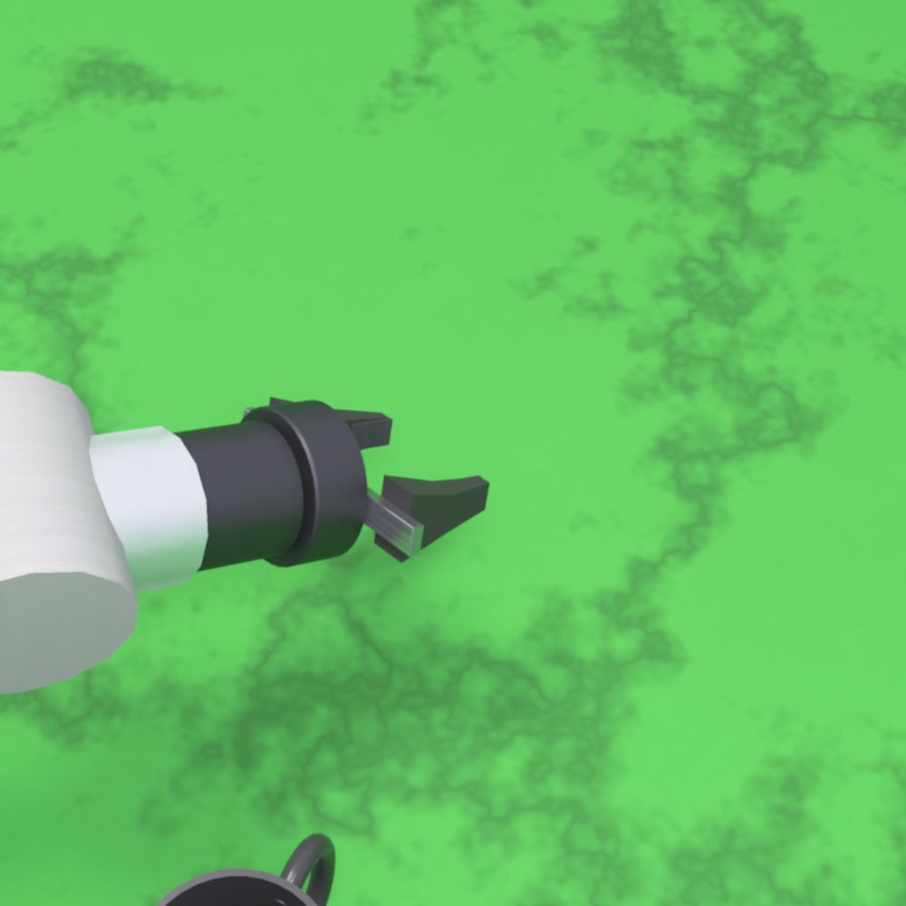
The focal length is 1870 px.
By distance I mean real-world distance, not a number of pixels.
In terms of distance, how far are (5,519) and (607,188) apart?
19.45 inches

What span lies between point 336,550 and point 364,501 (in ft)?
0.084

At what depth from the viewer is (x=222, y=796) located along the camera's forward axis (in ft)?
2.767

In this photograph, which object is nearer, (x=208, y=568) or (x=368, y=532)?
(x=208, y=568)

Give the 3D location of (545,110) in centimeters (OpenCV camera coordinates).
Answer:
(5.4, -19.9, 108.2)

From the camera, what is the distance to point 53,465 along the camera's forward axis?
26.69 inches

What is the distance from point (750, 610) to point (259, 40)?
0.462 m

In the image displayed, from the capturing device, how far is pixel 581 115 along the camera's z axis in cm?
108.0

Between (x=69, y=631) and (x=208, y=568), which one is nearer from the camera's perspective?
(x=69, y=631)

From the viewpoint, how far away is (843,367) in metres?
0.984

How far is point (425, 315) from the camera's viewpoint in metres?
0.997

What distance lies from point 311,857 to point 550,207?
44.3cm

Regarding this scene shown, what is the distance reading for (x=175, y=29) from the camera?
1113 mm

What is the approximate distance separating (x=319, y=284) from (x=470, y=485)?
0.834 feet

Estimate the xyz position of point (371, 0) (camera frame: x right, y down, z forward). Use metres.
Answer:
(-0.049, -0.274, 1.130)

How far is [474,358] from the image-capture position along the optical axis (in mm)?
982

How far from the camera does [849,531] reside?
3.044 ft

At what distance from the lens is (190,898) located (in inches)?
28.06

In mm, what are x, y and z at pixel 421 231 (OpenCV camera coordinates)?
(-17, -122, 1030)

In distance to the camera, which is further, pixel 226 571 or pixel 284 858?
pixel 226 571

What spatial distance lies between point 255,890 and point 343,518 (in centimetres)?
15.1

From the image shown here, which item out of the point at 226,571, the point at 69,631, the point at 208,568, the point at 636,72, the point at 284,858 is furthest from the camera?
the point at 636,72

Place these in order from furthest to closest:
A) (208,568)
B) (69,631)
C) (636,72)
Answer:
1. (636,72)
2. (208,568)
3. (69,631)
